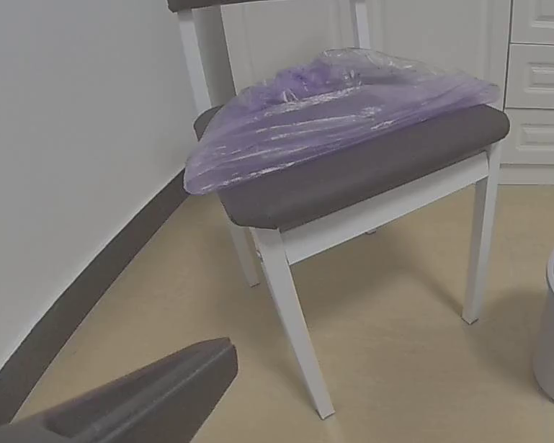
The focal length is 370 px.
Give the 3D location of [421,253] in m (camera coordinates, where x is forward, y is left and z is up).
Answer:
(0.862, -0.342, -0.085)

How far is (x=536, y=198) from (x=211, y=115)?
910 mm

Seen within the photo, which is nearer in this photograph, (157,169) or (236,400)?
(236,400)

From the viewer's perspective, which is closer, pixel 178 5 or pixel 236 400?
pixel 178 5

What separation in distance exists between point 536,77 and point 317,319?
2.689ft

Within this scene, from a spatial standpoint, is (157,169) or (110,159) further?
(157,169)

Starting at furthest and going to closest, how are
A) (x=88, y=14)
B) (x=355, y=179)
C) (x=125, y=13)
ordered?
(x=125, y=13)
(x=88, y=14)
(x=355, y=179)

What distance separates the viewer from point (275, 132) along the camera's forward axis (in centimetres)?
38.9

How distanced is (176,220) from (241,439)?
2.440 ft

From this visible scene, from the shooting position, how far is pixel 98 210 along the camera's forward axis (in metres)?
0.97

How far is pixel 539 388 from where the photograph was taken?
51.6 cm

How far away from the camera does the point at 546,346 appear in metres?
0.46

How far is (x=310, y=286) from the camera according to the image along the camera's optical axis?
2.852 ft

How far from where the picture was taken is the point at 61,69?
0.81 meters

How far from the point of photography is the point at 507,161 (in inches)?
37.16

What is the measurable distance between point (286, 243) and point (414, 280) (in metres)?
0.52

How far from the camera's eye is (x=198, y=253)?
1.05 meters

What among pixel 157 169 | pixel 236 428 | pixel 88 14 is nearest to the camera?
pixel 236 428

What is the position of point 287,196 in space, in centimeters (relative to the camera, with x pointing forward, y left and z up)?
(35.6, -0.9, 2.3)

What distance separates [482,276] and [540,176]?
0.59 metres

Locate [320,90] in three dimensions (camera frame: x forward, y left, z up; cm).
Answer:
(53.4, -6.0, 19.4)

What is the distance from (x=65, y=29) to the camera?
0.80 meters

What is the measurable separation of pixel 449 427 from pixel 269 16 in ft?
3.39
